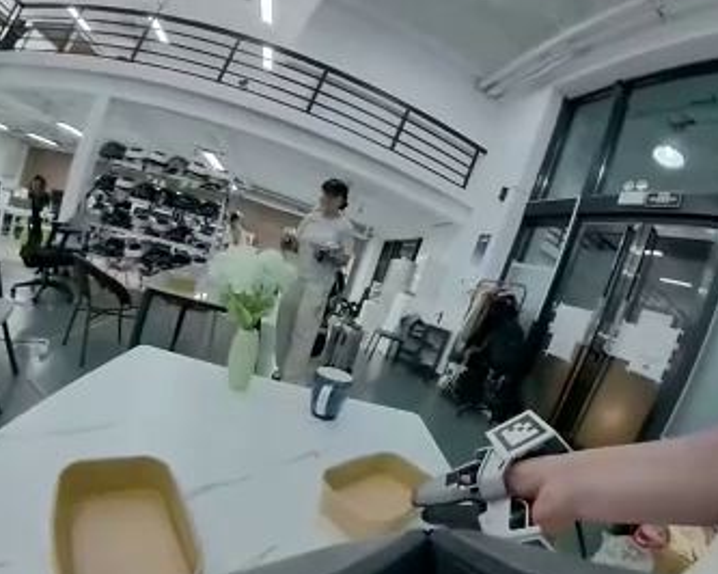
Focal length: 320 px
- Less than 0.04 m between the lens and the spot at 559,562?
- No.
- Camera-to-spot at 594,221 range (m)?
- 2.83 m.
- Q: distance between the spot at 622,281 and the spot at 164,506 (m)?
- 3.23 m.
- Give the depth of the spot at 164,506 relative to the camera. In m, please.
- 0.27 m.
- The spot at 671,117 closer than 0.9 m to the lens?
- No.
- Quick one: depth of the spot at 622,281 (m)?
- 2.31 m.
- Depth to the spot at 527,316, please. In m, please.
- 3.25 m.
